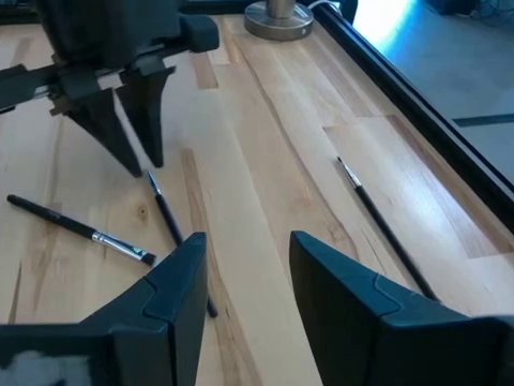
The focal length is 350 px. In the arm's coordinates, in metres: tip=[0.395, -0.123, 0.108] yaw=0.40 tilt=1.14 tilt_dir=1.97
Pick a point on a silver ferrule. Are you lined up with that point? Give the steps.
Silver ferrule: pixel (106, 239)
Spot straight below the gripper: (239, 372)
Error right in the image ≈ -0.091 m
Error up in the image ≈ 0.084 m
Image right, in the arm's axes = (cos(yaw), sin(yaw)) = (cos(0.40), sin(0.40)) = (0.921, 0.389)
Image up, in the arm's axes = (-sin(yaw), cos(yaw)) = (-0.389, 0.921)
Move = error right * image right + error up * image up = -0.091 * (0.921, 0.389) + 0.084 * (-0.389, 0.921) = (-0.116, 0.042) m
New position = tip + move = (0.395, -0.123) + (-0.116, 0.042) = (0.279, -0.081) m
Distance to move = sqrt((-0.116)^2 + 0.042^2) = 0.123 m
Lined up (within 0.02 m)? 0.123 >= 0.02, so no
